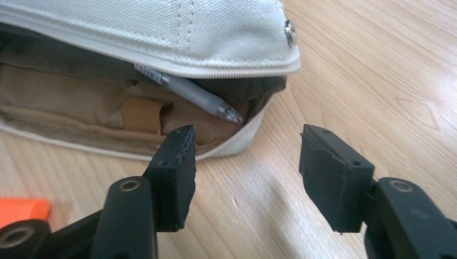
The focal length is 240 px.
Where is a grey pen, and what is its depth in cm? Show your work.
Pixel: (194, 94)
Edges: (185, 99), (193, 84)
Span in the image = √((193 - 185)² + (99 - 84)²) = 17 px
Actual span ≈ 1.1 cm
Depth = focal length · actual span / span in the image = 240 · 1.1 / 17 = 15.5 cm
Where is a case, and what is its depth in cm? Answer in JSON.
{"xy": [162, 27], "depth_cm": 9.3}
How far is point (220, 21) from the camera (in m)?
0.089
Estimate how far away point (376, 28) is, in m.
0.196
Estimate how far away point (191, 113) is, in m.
0.148
